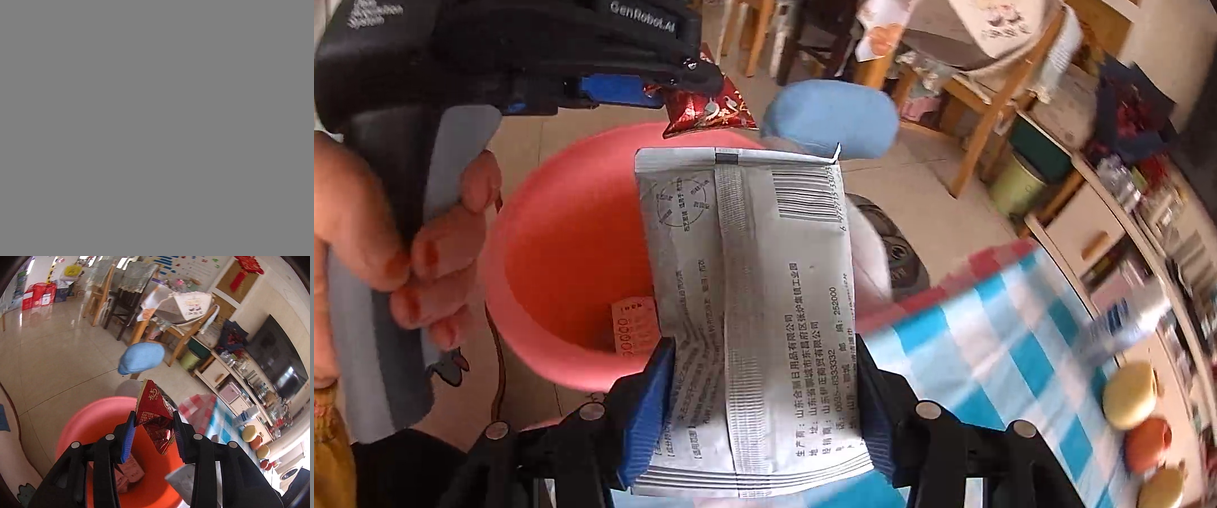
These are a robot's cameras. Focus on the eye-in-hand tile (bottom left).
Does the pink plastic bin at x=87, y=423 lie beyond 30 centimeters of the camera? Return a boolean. false
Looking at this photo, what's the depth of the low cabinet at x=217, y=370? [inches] roughly 51.2 inches
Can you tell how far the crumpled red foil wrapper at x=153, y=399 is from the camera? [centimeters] roughly 11.9 centimeters
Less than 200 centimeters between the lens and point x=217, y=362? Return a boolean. true
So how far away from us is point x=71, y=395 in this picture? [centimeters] roughly 64.7 centimeters
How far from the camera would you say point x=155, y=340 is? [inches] roughly 67.4 inches
